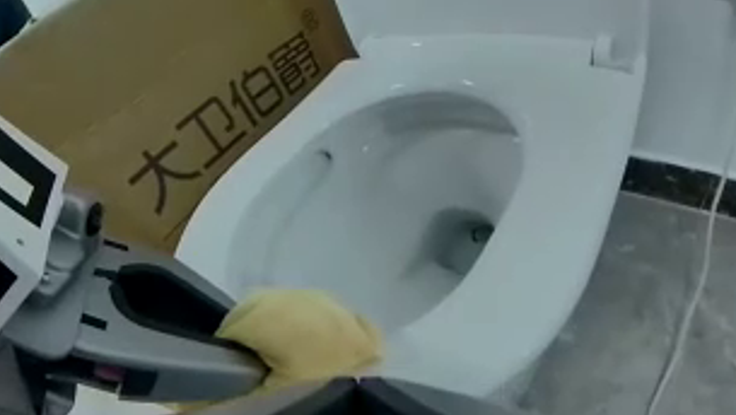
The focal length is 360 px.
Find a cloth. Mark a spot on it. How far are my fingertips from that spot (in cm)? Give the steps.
Where the fingertips would meet: at (333, 374), depth ≈ 10.7 cm
Cloth: at (302, 334), depth ≈ 18.0 cm
Ahead = object depth − fingertip depth = 18.0 − 10.7 = 7.3 cm
Right of the fingertips ≈ -2.0 cm
Down from the fingertips ≈ 1.5 cm
Total distance = √(ahead² + right² + down²) = √(7.3² + (-2.0)² + 1.5²) = 7.7 cm
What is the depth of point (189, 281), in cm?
20.2
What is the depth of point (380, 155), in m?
0.485
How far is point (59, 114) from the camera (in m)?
0.325
